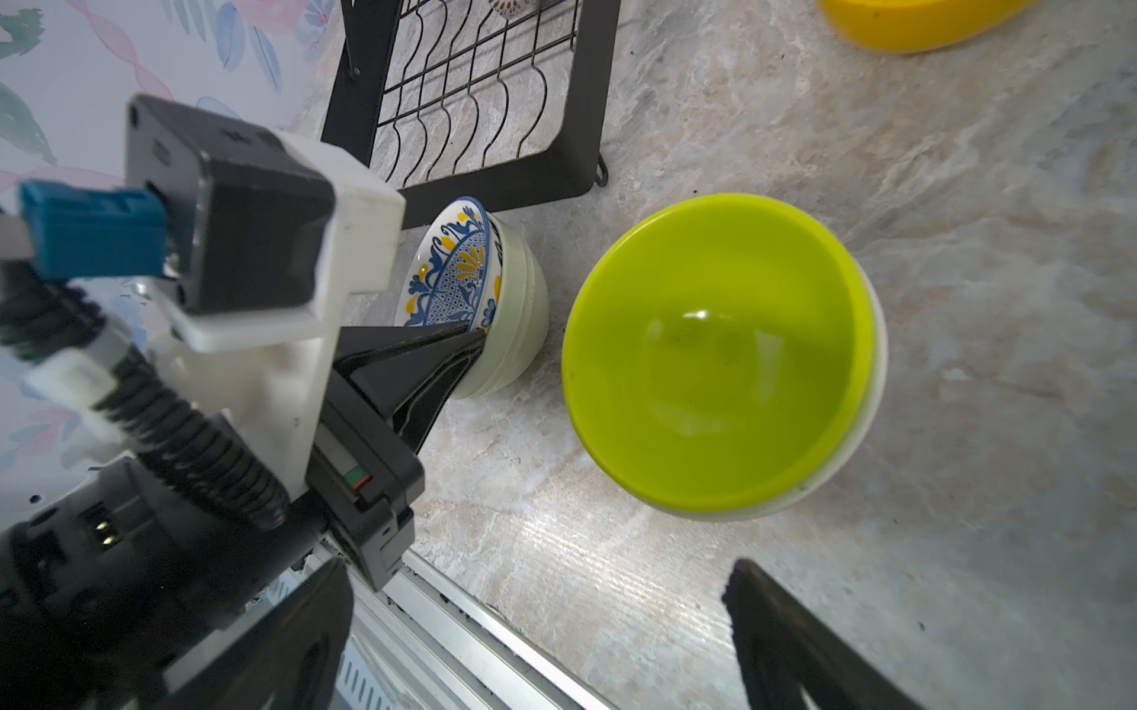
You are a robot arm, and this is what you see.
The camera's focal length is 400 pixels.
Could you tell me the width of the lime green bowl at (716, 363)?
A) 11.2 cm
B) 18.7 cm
A)
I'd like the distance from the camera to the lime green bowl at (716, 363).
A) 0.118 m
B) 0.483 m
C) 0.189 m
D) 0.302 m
C)
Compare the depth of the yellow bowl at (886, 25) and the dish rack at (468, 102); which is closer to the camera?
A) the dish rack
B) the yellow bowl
B)
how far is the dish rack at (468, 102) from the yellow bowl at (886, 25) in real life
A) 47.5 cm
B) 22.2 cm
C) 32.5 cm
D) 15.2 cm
C)
